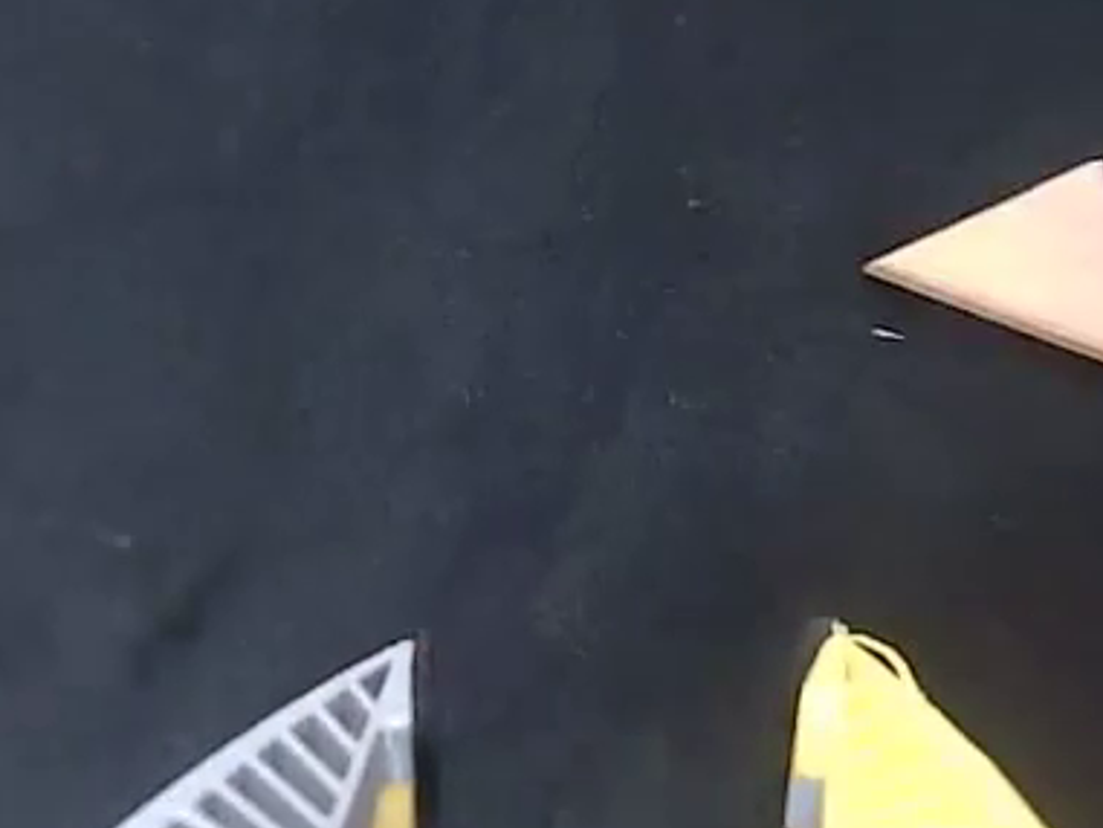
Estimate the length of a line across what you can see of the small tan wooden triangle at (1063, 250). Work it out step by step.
Real span ≈ 2.5 cm
Endpoints: (1031, 338), (1097, 161)
Span in pixels = √((1097 - 1031)² + (338 - 161)²) = 189 px
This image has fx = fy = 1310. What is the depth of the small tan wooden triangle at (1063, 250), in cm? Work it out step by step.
Depth = focal length × real span / span in pixels = 1310 × 2.5 / 189 = 17.3 cm
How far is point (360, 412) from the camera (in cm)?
18.5
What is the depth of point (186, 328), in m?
0.186
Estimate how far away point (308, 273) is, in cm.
18.6
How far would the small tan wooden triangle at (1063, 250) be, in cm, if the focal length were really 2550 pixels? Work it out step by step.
Depth = focal length × real span / span in pixels = 2550 × 2.5 / 189 = 33.7 cm
